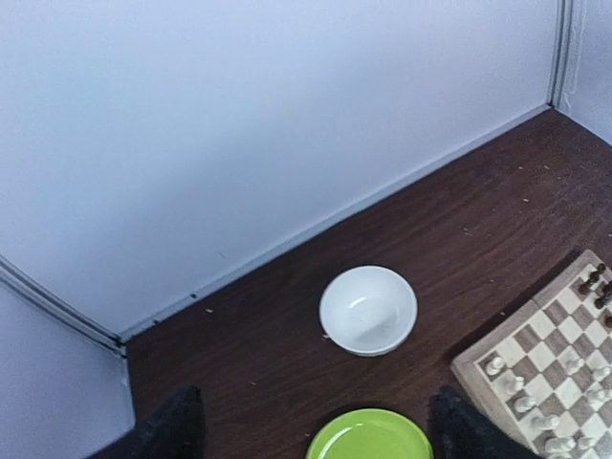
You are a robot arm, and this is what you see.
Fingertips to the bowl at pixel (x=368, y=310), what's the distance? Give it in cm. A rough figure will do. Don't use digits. thirty-four centimetres
